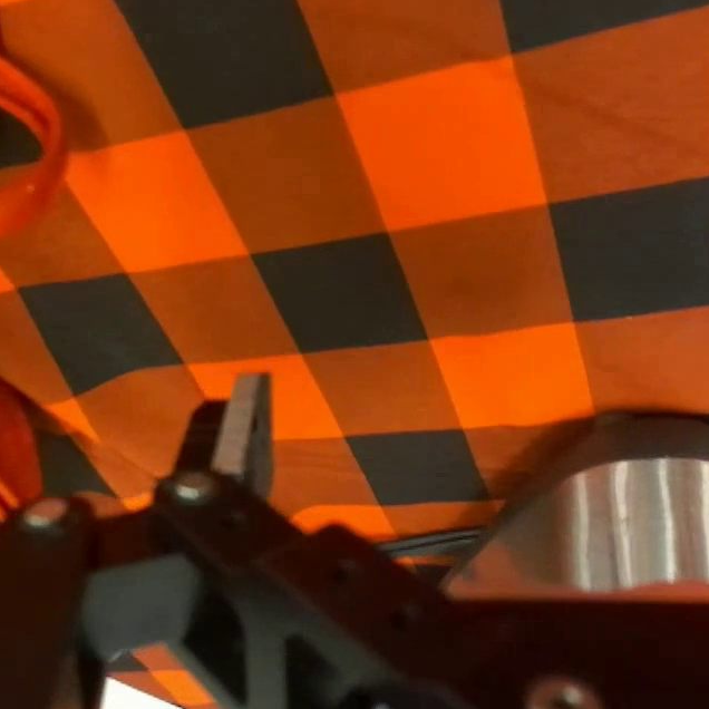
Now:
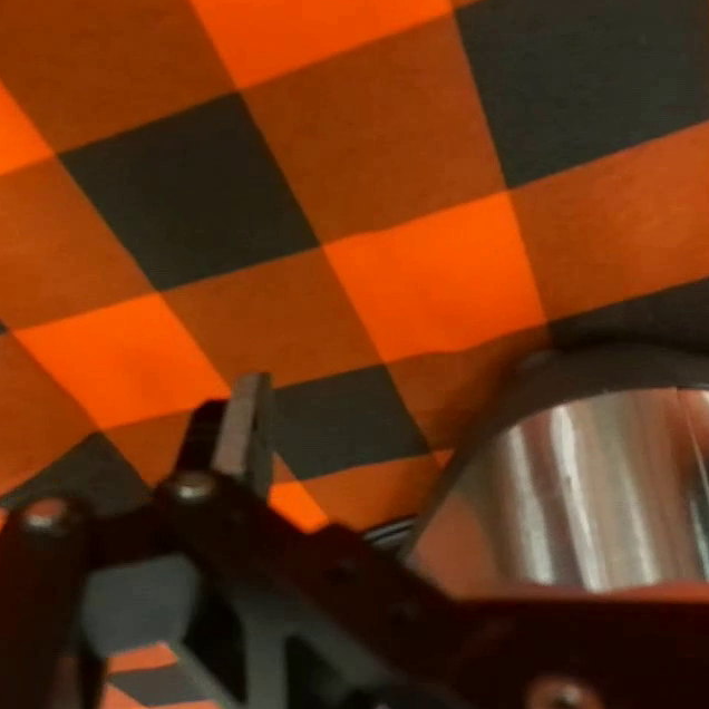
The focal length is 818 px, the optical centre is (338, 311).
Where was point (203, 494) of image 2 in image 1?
on the gripper
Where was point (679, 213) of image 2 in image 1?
[704, 356]
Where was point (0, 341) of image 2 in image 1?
[177, 370]
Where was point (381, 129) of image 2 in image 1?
[486, 270]
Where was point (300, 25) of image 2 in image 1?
[439, 197]
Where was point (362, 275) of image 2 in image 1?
[456, 364]
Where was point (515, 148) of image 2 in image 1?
[583, 295]
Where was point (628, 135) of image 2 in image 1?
[669, 298]
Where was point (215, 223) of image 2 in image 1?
[353, 313]
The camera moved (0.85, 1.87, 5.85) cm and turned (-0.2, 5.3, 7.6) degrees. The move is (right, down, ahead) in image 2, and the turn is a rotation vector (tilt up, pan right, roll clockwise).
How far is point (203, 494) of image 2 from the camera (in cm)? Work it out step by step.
Match in image 1: it moves with the camera, so can't triangulate
Depth ~ 11.4 cm
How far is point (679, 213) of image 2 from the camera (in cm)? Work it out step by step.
Match in image 1: (704, 356)
Lens distortion: small
Without the rotation = (704, 356) rotated by (0.2, -5.3, -7.6) degrees = (619, 309)
Disparity in y = 309 - 213 = 96 px
Pixels from centre = 309 - 311 = -2 px
Depth = (focal length * move down - pixels from centre * move ahead) / disparity = (818 * 1.87 - (-2) * 5.85) / 96 = (1529.66 - (-11.7)) / 96 = 1541.36 / 96 = 16.1 cm
